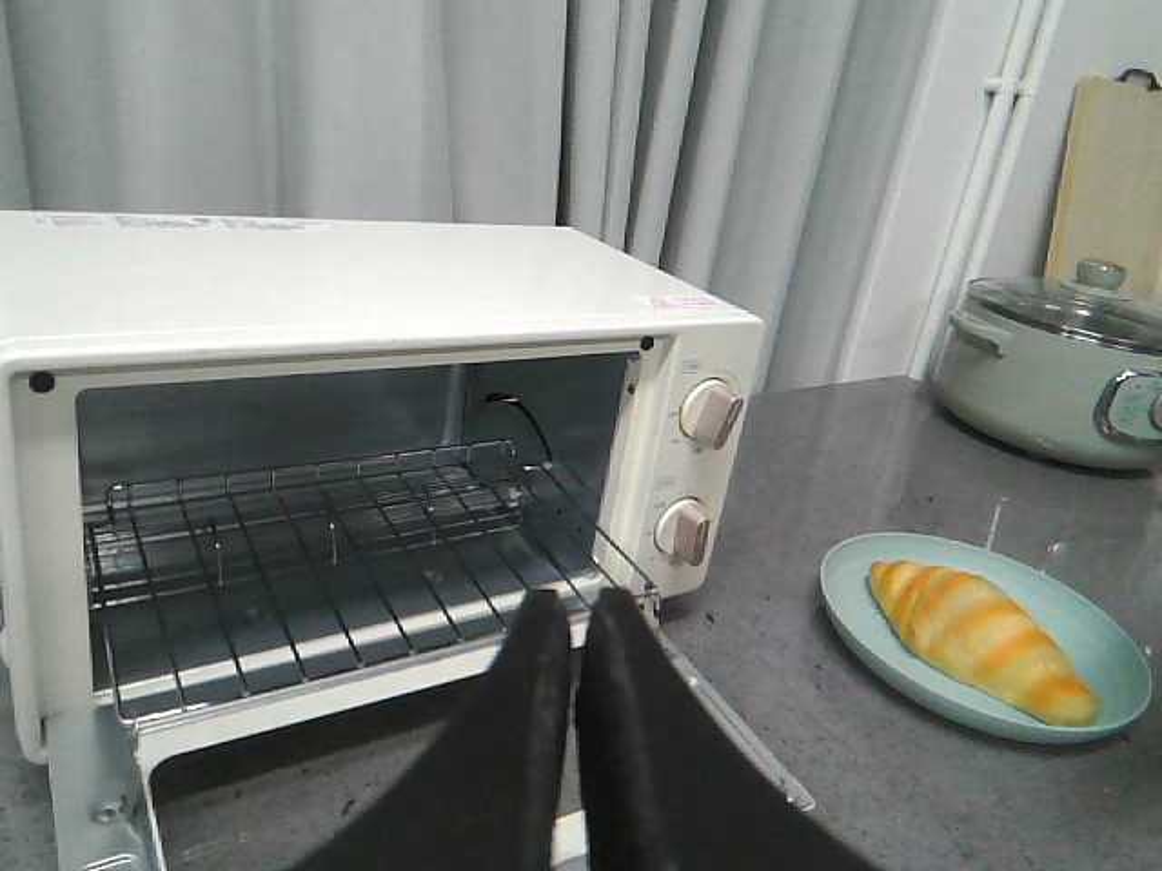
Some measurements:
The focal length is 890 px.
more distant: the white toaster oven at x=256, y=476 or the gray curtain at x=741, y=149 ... the gray curtain
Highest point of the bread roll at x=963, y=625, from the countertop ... 5cm
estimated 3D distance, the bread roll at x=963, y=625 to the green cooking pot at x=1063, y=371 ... 43cm
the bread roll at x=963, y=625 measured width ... 6cm
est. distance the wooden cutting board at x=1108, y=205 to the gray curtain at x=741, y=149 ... 54cm
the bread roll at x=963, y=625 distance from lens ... 55cm
